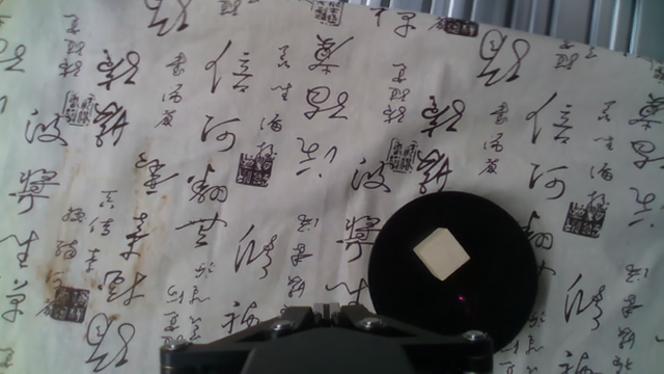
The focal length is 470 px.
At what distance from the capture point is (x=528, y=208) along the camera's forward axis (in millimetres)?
430

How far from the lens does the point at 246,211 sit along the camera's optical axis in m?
0.432

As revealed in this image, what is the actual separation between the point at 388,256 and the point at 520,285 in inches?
4.69

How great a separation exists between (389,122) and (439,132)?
0.155 feet

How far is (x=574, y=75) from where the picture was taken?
1.411ft

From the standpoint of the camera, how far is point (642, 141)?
0.434 metres

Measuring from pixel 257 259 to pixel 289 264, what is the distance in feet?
0.098

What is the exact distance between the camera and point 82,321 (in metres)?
0.423

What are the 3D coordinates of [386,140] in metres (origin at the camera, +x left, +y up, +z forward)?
(-0.047, 0.038, 0.431)

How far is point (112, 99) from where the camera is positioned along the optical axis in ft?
1.438

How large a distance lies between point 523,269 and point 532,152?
0.108 metres

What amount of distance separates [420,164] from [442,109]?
5.4cm

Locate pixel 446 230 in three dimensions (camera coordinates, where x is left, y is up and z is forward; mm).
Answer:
(-91, -39, 384)

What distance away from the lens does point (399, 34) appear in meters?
0.429

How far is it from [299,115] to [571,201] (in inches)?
10.24

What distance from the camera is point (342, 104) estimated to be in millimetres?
434

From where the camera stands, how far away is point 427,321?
418 millimetres

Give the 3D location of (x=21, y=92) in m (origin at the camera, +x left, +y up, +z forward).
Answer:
(0.292, 0.083, 0.436)
